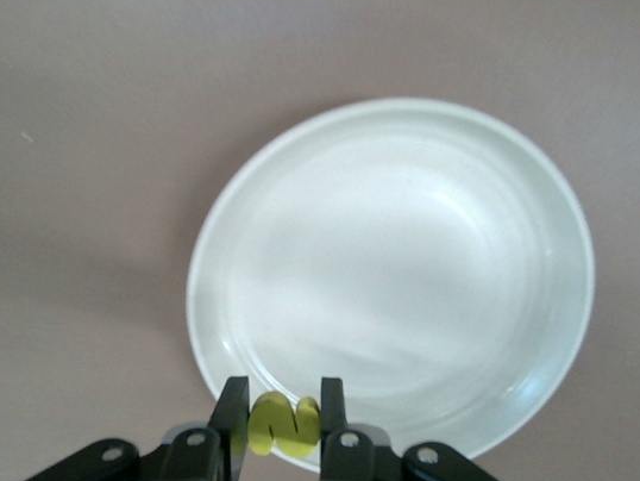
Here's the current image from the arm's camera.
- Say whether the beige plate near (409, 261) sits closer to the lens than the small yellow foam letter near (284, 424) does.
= No
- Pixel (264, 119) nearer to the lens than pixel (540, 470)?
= Yes
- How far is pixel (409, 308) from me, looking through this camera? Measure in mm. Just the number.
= 247
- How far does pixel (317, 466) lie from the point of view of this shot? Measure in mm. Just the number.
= 231
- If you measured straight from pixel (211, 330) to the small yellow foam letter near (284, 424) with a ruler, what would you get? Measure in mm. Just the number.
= 96
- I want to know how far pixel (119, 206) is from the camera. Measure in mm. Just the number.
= 227
